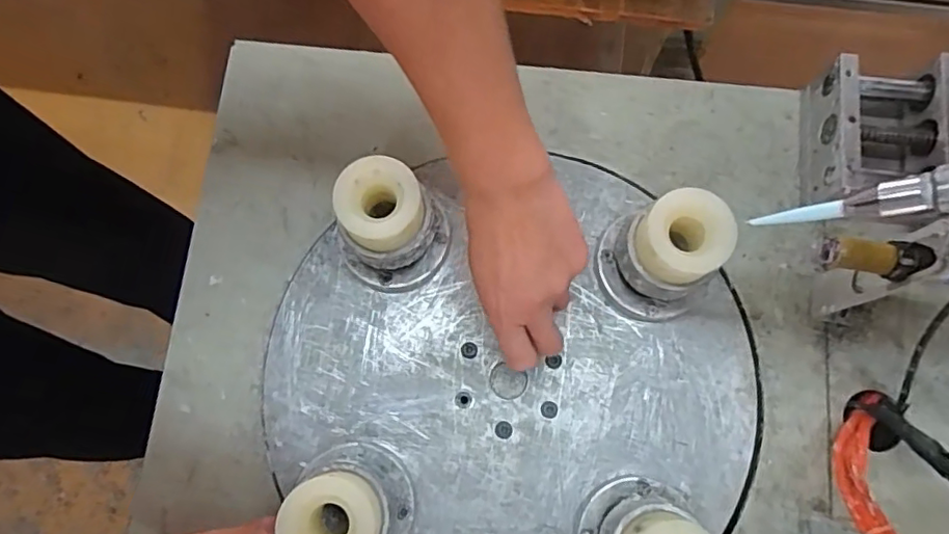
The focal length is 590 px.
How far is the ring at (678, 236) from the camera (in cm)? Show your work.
Edge pixels: (633, 237), (737, 237)
Actual span ≈ 6.4 cm
Apparent span = 737 - 633 = 104 px
Distance from the camera = focal length · actual span / apparent span = 590 · 6.4 / 104 = 36.3 cm
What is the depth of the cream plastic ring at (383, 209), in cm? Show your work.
Edge pixels: (378, 154), (378, 253)
Actual span ≈ 6.1 cm
Apparent span = 253 - 154 = 99 px
Distance from the camera = focal length · actual span / apparent span = 590 · 6.1 / 99 = 36.4 cm
